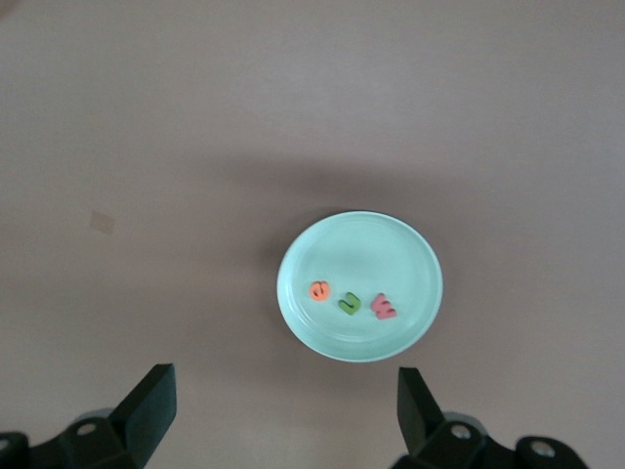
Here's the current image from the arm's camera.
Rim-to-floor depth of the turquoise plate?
about 0.022 m

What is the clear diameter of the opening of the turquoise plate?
about 0.189 m

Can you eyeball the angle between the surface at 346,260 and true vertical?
about 89 degrees

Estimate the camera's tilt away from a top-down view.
about 16 degrees

